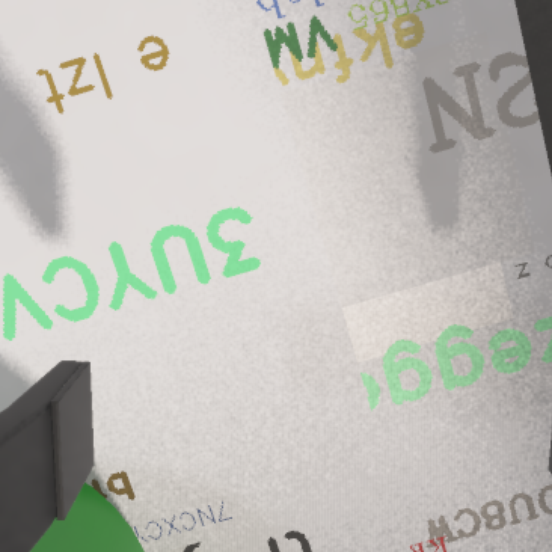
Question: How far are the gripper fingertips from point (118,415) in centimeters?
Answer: 7.7cm

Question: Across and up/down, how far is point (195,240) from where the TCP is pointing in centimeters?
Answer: 3.2cm to the left; 2.9cm up

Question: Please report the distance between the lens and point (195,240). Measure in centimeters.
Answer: 17.1cm

